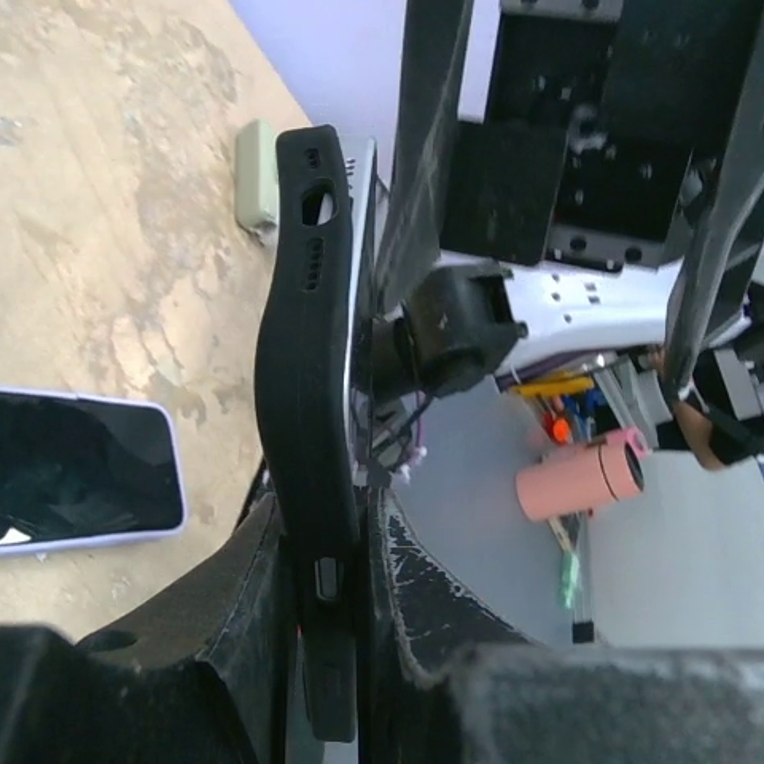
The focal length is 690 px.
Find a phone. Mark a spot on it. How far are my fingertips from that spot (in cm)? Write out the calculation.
Where the fingertips would meet: at (333, 504), depth: about 14.8 cm
Phone: at (19, 470), depth: about 30.2 cm
Forward = object depth - fingertip depth = 30.2 - 14.8 = 15.4 cm
Right of the fingertips: about -14.8 cm
Down from the fingertips: about 1.1 cm
Total distance = sqrt(forward^2 + right^2 + down^2) = sqrt(15.4^2 + (-14.8)^2 + 1.1^2) = 21.4 cm
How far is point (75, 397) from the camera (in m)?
0.34
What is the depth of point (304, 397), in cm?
9.0
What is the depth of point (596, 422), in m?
1.28
